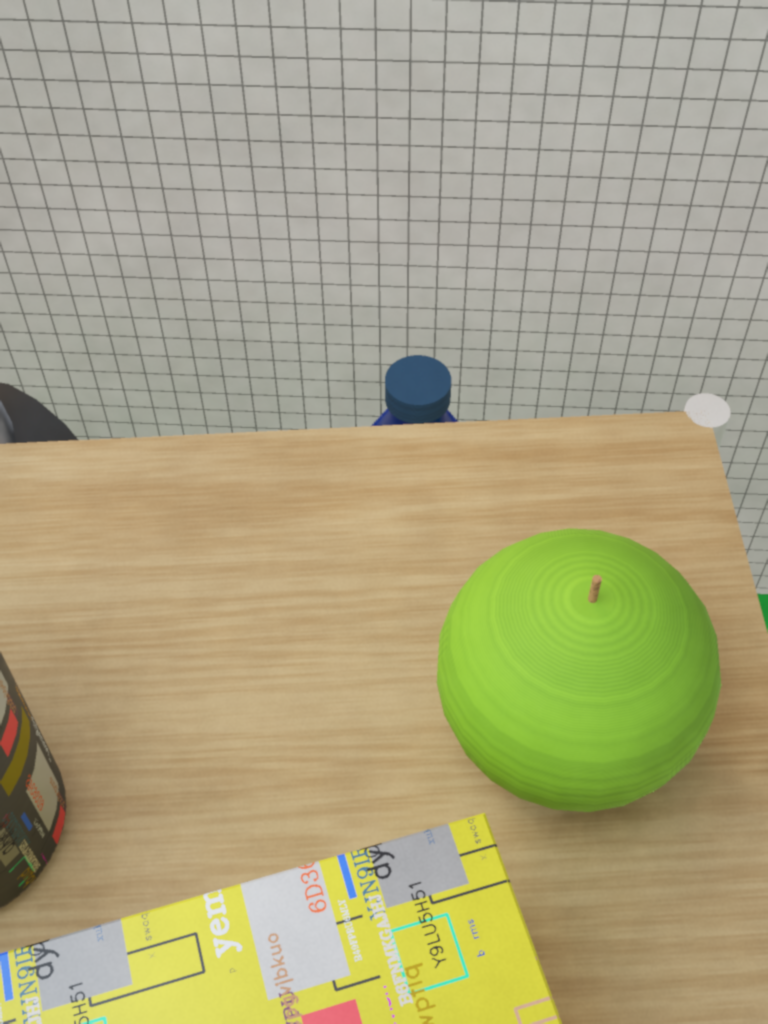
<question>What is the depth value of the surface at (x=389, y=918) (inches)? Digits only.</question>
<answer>12.0</answer>
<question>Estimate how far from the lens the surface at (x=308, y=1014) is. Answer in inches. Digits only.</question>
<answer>11.5</answer>
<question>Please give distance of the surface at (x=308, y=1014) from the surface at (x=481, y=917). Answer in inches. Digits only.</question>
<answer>1.8</answer>
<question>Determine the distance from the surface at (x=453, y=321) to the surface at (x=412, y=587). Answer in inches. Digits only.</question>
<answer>25.1</answer>
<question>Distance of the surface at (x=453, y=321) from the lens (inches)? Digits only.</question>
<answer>41.4</answer>
